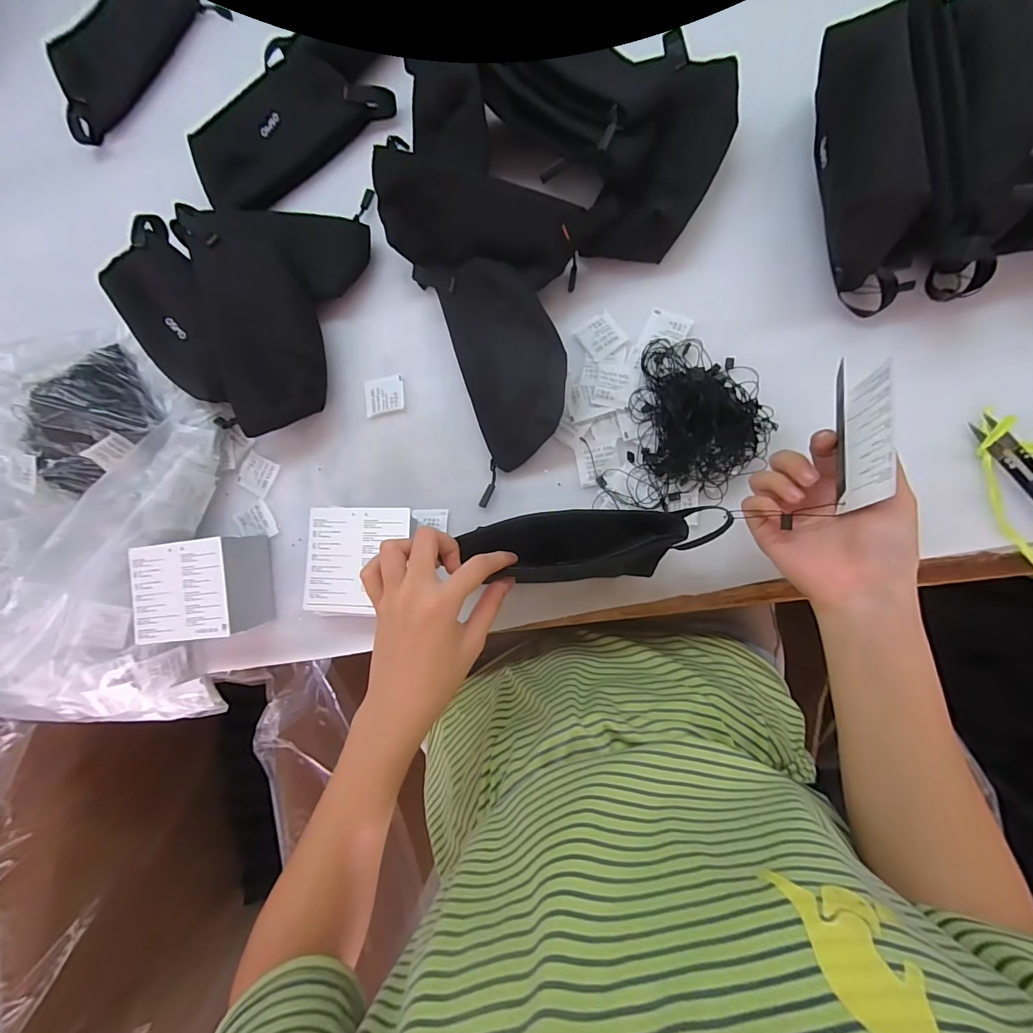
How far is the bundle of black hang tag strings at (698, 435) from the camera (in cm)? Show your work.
Edge pixels: (603, 491), (755, 373)
Physical span ≈ 16.7 cm
Span in the image = √((755 - 603)² + (491 - 373)²) = 192 px
Focal length ≈ 440 px
Depth = focal length × physical span / span in the image = 440 × 16.7 / 192 = 38.3 cm
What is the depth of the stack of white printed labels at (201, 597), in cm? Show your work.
Edge pixels: (130, 590), (274, 591)
Physical span ≈ 14.0 cm
Span in the image = √((274 - 130)² + (591 - 590)²) = 144 px
Depth = focal length × physical span / span in the image = 440 × 14.0 / 144 = 42.8 cm
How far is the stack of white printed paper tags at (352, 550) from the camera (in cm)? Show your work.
Edge pixels: (357, 507), (357, 616)
Physical span ≈ 10.3 cm
Span in the image = 616 - 507 = 109 px
Depth = focal length × physical span / span in the image = 440 × 10.3 / 109 = 41.6 cm
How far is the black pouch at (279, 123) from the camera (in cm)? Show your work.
Edge pixels: (213, 208), (379, 86)
Physical span ≈ 21.9 cm
Span in the image = √((379 - 213)² + (208 - 86)²) = 206 px
Depth = focal length × physical span / span in the image = 440 × 21.9 / 206 = 46.8 cm
